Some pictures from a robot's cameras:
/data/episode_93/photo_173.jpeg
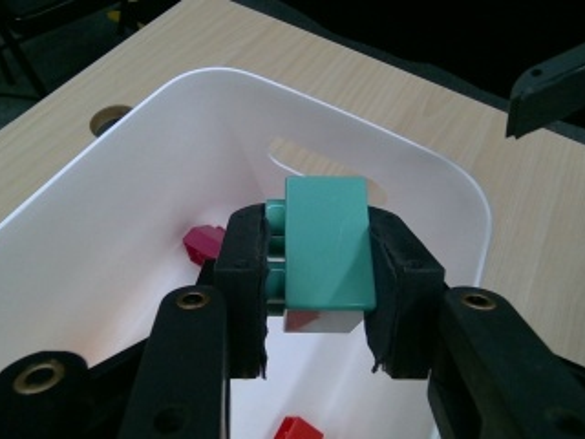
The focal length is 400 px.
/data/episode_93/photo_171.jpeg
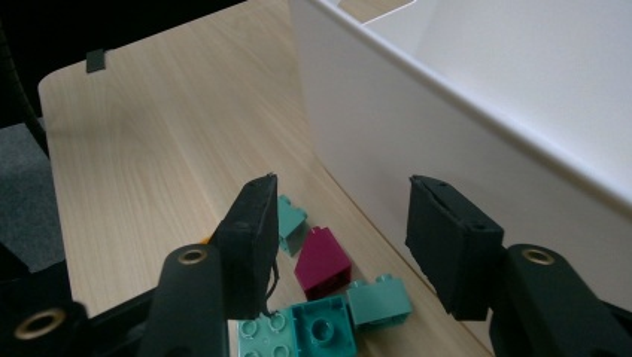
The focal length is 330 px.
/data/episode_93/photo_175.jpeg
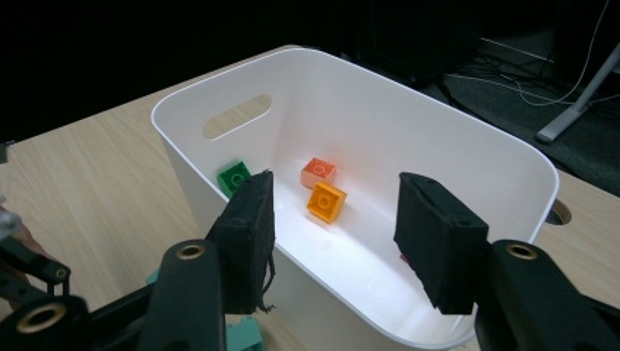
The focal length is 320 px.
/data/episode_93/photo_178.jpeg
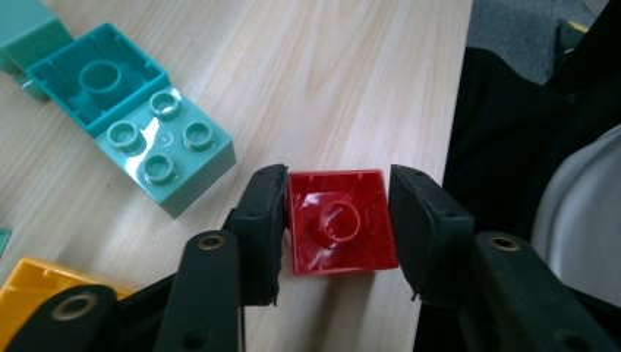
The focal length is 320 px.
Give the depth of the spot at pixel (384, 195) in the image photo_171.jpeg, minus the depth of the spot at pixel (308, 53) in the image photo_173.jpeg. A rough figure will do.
-292 millimeters
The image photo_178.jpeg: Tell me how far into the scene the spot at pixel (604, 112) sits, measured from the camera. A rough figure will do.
198 millimeters
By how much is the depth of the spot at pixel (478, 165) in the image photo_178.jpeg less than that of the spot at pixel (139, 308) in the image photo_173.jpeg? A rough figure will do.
73 millimeters
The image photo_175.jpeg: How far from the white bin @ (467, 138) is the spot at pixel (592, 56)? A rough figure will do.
2128 millimeters
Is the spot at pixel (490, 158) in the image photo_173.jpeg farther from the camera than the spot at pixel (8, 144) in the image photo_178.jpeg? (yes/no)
yes
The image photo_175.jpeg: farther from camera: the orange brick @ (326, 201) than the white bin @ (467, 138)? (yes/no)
yes
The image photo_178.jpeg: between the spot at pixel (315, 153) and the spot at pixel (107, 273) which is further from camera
the spot at pixel (315, 153)
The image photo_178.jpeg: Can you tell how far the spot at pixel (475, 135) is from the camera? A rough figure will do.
217 millimeters
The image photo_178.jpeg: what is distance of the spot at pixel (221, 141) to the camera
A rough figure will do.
106 millimeters
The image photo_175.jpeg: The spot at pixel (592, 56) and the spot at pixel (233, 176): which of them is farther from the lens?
the spot at pixel (592, 56)
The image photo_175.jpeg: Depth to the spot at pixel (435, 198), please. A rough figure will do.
83 millimeters
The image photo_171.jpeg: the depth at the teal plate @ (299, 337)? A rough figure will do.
179 millimeters
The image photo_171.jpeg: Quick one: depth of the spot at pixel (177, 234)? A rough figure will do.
242 millimeters
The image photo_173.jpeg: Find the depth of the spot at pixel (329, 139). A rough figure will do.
228 millimeters
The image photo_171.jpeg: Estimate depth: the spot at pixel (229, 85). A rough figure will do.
341 millimeters
